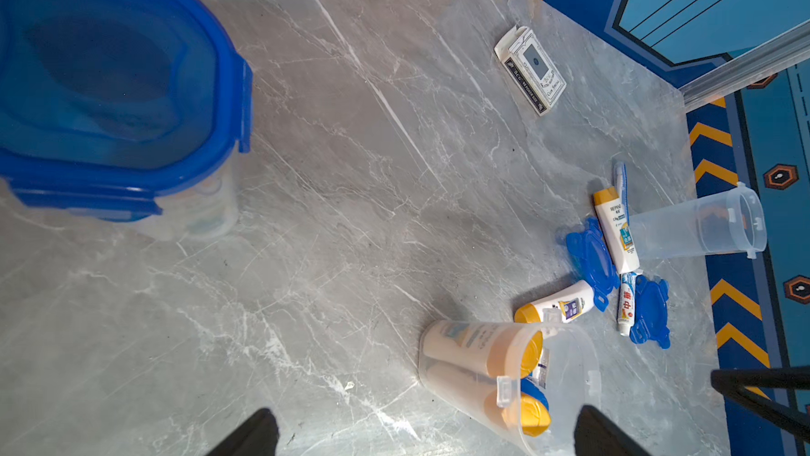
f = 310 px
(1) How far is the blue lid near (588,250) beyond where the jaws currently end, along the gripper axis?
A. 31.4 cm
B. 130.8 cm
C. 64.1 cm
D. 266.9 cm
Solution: A. 31.4 cm
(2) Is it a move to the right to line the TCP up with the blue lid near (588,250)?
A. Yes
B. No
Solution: A. Yes
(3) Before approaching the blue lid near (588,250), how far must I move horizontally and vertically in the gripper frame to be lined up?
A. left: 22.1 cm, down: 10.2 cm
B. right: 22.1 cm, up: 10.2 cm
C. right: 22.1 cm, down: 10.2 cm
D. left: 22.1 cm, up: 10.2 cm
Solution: C. right: 22.1 cm, down: 10.2 cm
